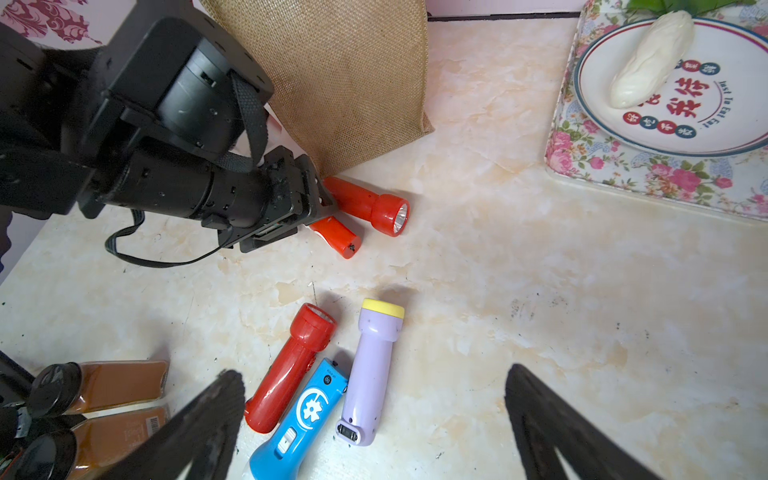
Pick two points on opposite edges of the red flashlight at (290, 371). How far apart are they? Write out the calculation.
Physical size ≈ 3.5 cm
Edge pixels: (273, 361), (302, 378)
Apparent size = √((302 - 273)² + (378 - 361)²) = 34 px
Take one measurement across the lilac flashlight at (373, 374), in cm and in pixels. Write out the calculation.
Physical size ≈ 3.5 cm
Edge pixels: (352, 369), (387, 377)
Apparent size = √((387 - 352)² + (377 - 369)²) = 36 px
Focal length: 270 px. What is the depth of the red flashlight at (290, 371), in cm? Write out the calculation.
Distance = focal length · physical size / apparent size = 270 · 3.5 / 34 = 27.8 cm
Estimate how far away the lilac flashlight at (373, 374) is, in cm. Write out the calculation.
Distance = focal length · physical size / apparent size = 270 · 3.5 / 36 = 26.2 cm
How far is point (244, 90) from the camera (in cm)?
15.9
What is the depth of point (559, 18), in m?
0.416
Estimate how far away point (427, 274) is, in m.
0.317
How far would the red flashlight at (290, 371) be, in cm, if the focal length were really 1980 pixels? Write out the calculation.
Distance = focal length · physical size / apparent size = 1980 · 3.5 / 34 = 203.8 cm
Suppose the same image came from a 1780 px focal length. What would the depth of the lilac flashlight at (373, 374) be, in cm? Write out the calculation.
Distance = focal length · physical size / apparent size = 1780 · 3.5 / 36 = 173.1 cm
